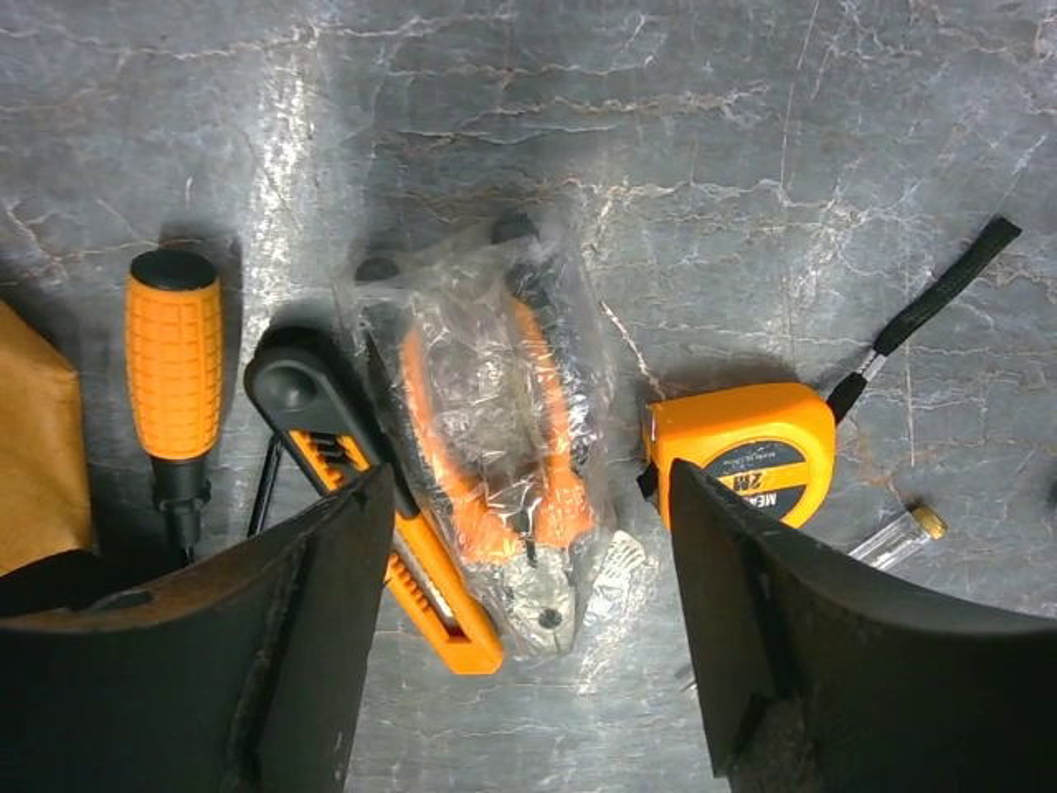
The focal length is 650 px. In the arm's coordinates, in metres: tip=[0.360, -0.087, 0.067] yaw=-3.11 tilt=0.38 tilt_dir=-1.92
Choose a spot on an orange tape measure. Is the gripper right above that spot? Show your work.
Orange tape measure: pixel (739, 468)
Going straight down, the gripper lands at: (508, 394)
Offset right in the image ≈ 0.071 m
Offset up in the image ≈ -0.028 m
Image right, in the arm's axes = (cos(yaw), sin(yaw)) = (cos(-3.11), sin(-3.11)) = (-1.000, -0.032)
Image up, in the arm's axes = (-sin(yaw), cos(yaw)) = (0.032, -1.000)
Move = offset right × image right + offset up × image up = 0.071 × (-1.000, -0.032) + (-0.028) × (0.032, -1.000) = (-0.072, 0.026) m
Target = tip + move = (0.360, -0.087) + (-0.072, 0.026) = (0.288, -0.061) m
Length of the move = √((-0.072)² + 0.026²) = 0.077 m
Lined up (within 0.02 m)? 0.077 ≥ 0.02, so no
